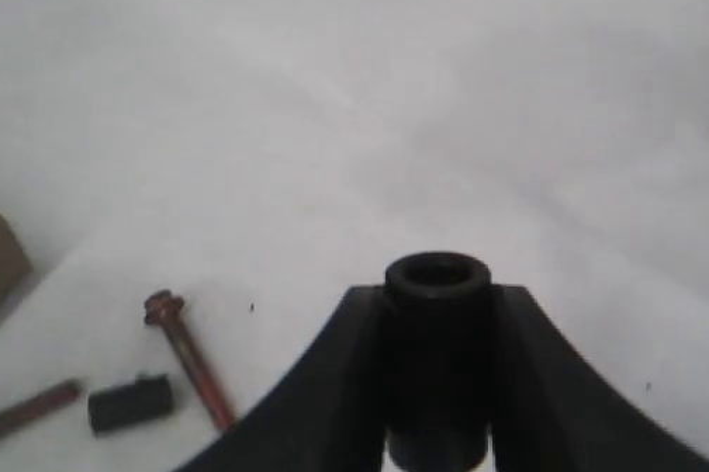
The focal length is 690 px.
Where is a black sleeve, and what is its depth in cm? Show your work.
Pixel: (436, 388)
Endpoints: (391, 367), (491, 364)
Size in the image = √((491 - 391)² + (367 - 364)²) = 100 px
True size ≈ 1.5 cm
Distance from the camera = focal length · true size / size in the image = 690 · 1.5 / 100 = 10.3 cm
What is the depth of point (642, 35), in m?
0.506
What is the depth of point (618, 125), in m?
0.455
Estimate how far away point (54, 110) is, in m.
0.390
